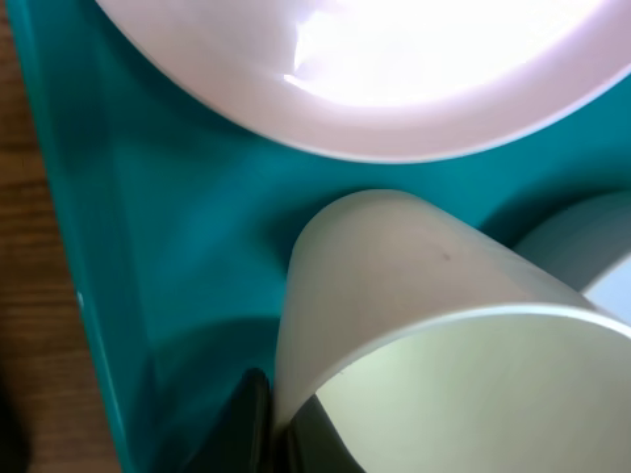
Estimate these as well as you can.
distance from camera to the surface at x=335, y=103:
12.7 centimeters.
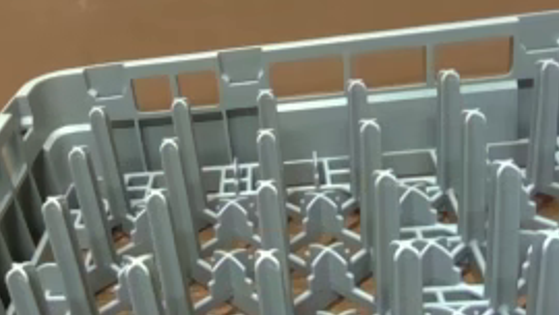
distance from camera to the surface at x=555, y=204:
44.3 centimeters.
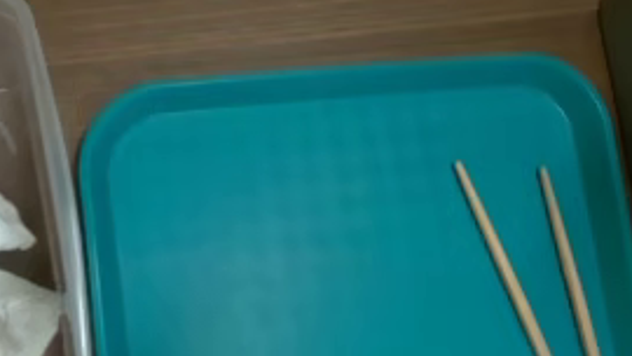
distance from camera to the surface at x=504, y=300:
43.9 centimeters.
